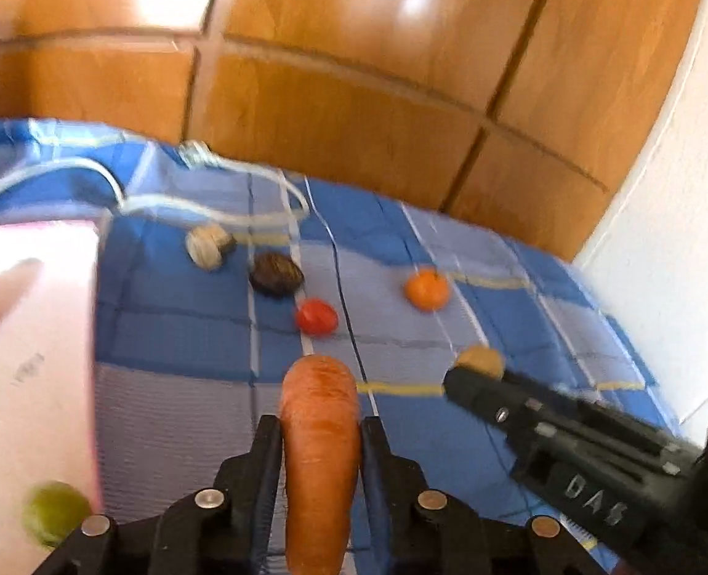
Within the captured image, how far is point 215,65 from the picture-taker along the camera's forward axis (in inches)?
14.56

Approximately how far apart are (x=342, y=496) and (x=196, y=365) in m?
0.152

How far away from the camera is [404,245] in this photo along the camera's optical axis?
41.4 cm

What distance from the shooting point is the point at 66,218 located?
0.810 ft

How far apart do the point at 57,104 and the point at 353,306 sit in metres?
0.438

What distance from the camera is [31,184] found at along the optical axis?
280 millimetres

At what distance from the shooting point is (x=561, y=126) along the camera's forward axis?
51.4 cm

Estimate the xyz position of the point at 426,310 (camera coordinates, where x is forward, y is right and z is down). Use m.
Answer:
(0.346, 0.067, 0.021)

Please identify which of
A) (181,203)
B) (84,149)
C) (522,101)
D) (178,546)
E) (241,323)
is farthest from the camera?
(522,101)

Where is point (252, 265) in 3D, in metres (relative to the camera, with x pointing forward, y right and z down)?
(0.286, -0.078, -0.018)

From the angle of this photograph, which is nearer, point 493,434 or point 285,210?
point 493,434

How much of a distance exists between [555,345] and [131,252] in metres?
0.433

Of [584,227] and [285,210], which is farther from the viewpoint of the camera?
[584,227]

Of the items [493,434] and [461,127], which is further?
[461,127]

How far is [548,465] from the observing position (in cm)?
9.2

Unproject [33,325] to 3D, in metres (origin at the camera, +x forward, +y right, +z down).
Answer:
(0.175, -0.201, 0.018)

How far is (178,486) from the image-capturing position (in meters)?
0.151

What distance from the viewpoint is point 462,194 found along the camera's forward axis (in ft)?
1.873

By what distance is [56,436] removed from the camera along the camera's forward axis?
0.136 meters

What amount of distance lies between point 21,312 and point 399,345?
0.283 meters

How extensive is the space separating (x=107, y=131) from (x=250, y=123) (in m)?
0.181

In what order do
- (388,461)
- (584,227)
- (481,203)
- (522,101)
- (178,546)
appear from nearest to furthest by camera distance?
(178,546) → (388,461) → (522,101) → (481,203) → (584,227)

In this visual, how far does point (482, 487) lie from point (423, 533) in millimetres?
178
